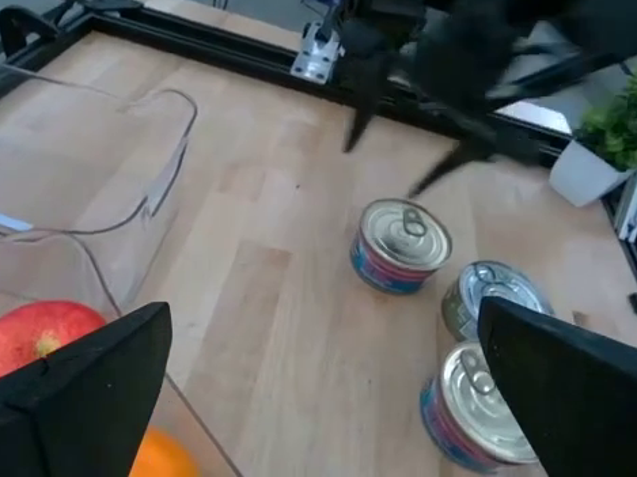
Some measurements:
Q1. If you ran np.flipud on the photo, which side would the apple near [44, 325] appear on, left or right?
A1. Left

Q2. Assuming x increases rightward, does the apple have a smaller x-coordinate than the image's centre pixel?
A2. Yes

